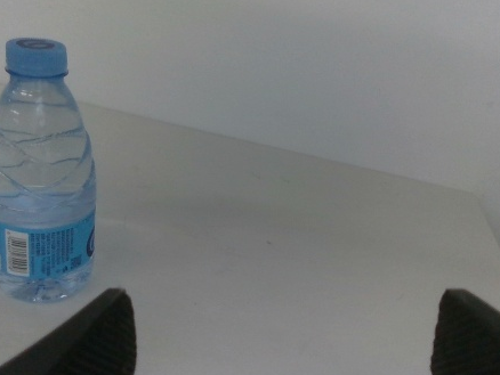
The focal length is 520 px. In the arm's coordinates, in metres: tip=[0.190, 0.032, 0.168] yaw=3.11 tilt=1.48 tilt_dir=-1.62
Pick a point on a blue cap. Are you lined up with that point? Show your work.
Blue cap: pixel (34, 54)
Where the gripper would land if it went straight down: below the picture
Error right in the picture ≈ -0.133 m
Error up in the picture ≈ 0.192 m
Picture right, in the arm's axes = (cos(yaw), sin(yaw)) = (cos(3.11), sin(3.11)) = (-1.000, 0.032)
Picture up, in the arm's axes = (-sin(yaw), cos(yaw)) = (-0.032, -1.000)
Move = error right × picture right + error up × picture up = -0.133 × (-1.000, 0.032) + 0.192 × (-0.032, -1.000) = (0.127, -0.196) m
New position = tip + move = (0.190, 0.032) + (0.127, -0.196) = (0.317, -0.164) m
Length of the move = √(0.127² + (-0.196)²) = 0.234 m
Lined up (within 0.02 m)? 0.234 ≥ 0.02, so no
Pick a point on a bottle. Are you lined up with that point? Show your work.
Bottle: pixel (39, 179)
Where the gripper would land if it went straight down: below the picture
Error right in the picture ≈ -0.128 m
Error up in the picture ≈ 0.184 m
Picture right, in the arm's axes = (cos(yaw), sin(yaw)) = (cos(3.11), sin(3.11)) = (-1.000, 0.032)
Picture up, in the arm's axes = (-sin(yaw), cos(yaw)) = (-0.032, -1.000)
Move = error right × picture right + error up × picture up = -0.128 × (-1.000, 0.032) + 0.184 × (-0.032, -1.000) = (0.122, -0.188) m
New position = tip + move = (0.190, 0.032) + (0.122, -0.188) = (0.312, -0.156) m
Length of the move = √(0.122² + (-0.188)²) = 0.224 m
Lined up (within 0.02 m)? 0.224 ≥ 0.02, so no
